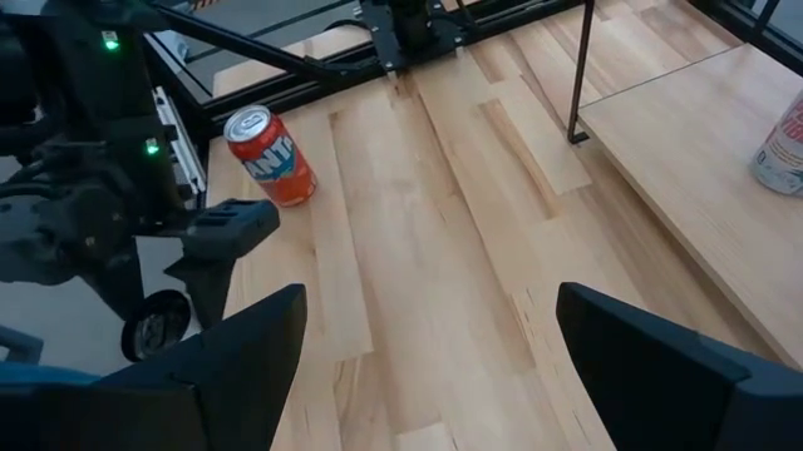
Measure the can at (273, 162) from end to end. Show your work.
Real size ≈ 12.7 cm
Edges: (239, 110), (300, 202)
Size in the image = √((300 − 239)² + (202 − 110)²) = 110 px
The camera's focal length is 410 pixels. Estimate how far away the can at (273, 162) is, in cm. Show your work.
Distance from the camera = focal length × real size / size in the image = 410 × 12.7 / 110 = 47.3 cm
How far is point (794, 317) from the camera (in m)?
0.288
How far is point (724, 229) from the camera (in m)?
0.334
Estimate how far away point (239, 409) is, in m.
0.071
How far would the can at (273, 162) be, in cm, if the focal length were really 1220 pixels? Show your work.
Distance from the camera = focal length × real size / size in the image = 1220 × 12.7 / 110 = 140.9 cm
